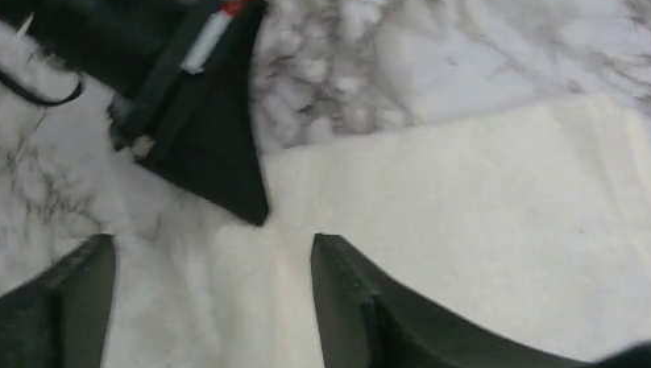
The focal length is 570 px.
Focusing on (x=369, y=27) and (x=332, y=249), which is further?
(x=369, y=27)

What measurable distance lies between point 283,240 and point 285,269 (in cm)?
1.6

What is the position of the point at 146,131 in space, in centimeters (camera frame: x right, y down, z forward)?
(-7.9, -2.3, 24.4)

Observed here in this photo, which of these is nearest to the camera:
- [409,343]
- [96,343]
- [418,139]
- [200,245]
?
[409,343]

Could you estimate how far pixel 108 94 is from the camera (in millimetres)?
346

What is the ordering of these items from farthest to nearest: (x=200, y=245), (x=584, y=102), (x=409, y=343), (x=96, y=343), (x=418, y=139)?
1. (x=584, y=102)
2. (x=418, y=139)
3. (x=200, y=245)
4. (x=96, y=343)
5. (x=409, y=343)

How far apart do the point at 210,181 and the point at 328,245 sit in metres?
0.16

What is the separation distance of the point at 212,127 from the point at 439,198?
5.87 inches

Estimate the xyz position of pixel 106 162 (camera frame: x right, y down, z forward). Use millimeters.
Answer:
(-132, -13, 329)

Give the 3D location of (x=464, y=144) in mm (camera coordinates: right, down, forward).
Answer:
(84, -25, 369)

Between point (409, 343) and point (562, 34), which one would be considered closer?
point (409, 343)

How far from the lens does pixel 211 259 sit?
0.32 meters

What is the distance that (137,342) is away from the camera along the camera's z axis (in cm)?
29.5

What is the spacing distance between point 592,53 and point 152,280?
0.33m

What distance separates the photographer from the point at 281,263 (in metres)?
0.32

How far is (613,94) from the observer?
15.83 inches

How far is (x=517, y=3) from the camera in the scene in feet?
1.38

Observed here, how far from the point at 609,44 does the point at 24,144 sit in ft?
1.29

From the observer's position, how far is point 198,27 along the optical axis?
0.24 m

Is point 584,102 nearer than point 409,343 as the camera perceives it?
No

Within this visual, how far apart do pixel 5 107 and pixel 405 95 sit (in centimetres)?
25.4

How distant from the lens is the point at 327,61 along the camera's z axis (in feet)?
1.24

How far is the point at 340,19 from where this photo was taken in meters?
0.39
